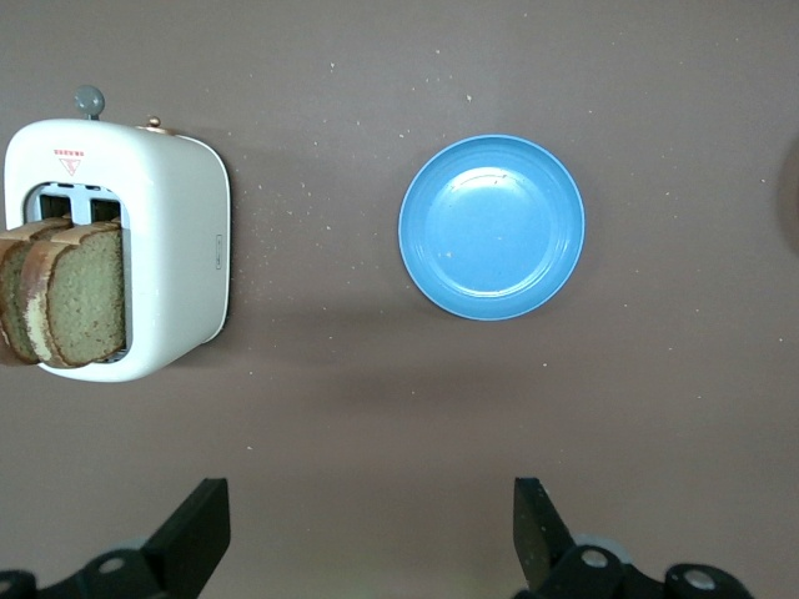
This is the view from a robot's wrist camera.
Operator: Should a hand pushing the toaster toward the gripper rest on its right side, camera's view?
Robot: no
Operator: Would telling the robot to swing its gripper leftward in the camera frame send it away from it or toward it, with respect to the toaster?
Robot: toward it
